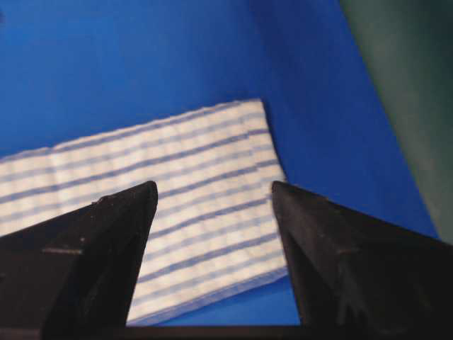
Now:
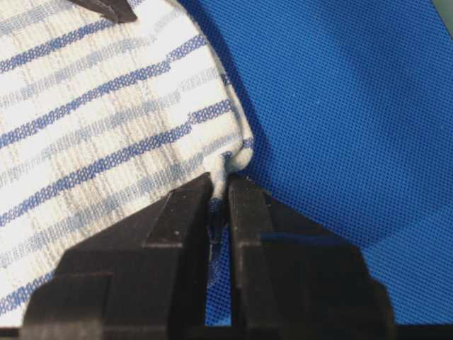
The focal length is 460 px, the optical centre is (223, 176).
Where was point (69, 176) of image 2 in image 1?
[206, 214]
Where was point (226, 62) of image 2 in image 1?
[287, 172]
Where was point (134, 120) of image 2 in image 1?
[239, 192]
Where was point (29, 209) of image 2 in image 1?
[185, 225]
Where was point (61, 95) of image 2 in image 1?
[205, 175]
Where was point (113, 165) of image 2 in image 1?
[227, 212]
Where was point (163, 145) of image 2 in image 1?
[251, 207]
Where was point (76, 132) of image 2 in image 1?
[211, 194]
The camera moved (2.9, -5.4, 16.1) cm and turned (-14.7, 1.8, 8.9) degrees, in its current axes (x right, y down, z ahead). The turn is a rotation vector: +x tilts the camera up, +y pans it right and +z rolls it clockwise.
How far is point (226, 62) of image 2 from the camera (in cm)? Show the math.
Match in image 1: (287, 172)
Lens distortion: small
Corrected for the turn = (287, 172) rotated by (14.7, -1.8, -8.9) degrees = (264, 42)
Shift in x = 264 - 226 = 38 px
Pixels from centre = 264 - 223 = 41 px
Depth = (focal length × move right - pixels from centre × move ahead) / shift = (460 × 2.9 - 41 × 16.1) / 38 = (1334 - 660.1) / 38 = 673.9 / 38 = 17.7 cm
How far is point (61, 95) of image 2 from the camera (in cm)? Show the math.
Match in image 1: (205, 175)
Lens distortion: small
Corrected for the turn = (205, 175) rotated by (14.7, -1.8, -8.9) degrees = (180, 59)
Shift in x = 180 - 61 = 119 px
Pixels from centre = 180 - 223 = -43 px
Depth = (focal length × move right - pixels from centre × move ahead) / shift = (460 × 2.9 - (-43) × 16.1) / 119 = (1334 - (-692.3)) / 119 = 2026.3 / 119 = 17.0 cm
